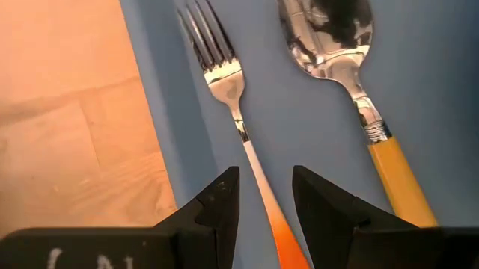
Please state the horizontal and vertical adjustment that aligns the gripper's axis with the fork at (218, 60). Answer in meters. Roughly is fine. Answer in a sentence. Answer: In the tool frame, pointing the fingers straight at the fork at (218, 60) calls for a shift of 0.02 meters to the left and 0.05 meters up.
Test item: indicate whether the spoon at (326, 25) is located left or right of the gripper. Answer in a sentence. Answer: In the photo, the spoon at (326, 25) is found to the right of the gripper.
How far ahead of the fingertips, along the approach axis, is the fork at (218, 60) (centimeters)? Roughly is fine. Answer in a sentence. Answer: Depth-wise, along the approach, the fork at (218, 60) lies in front of the fingers by 5 centimeters.
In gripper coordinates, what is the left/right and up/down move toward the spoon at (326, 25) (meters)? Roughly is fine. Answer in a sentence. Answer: To line the gripper up with the spoon at (326, 25) in its own frame, it should move 0.03 meters to the right and 0.07 meters up.
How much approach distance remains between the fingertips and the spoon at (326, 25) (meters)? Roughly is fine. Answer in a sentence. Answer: The forward offset of the spoon at (326, 25) from the gripper's fingertips along the gripper's axis is 0.04 meters.
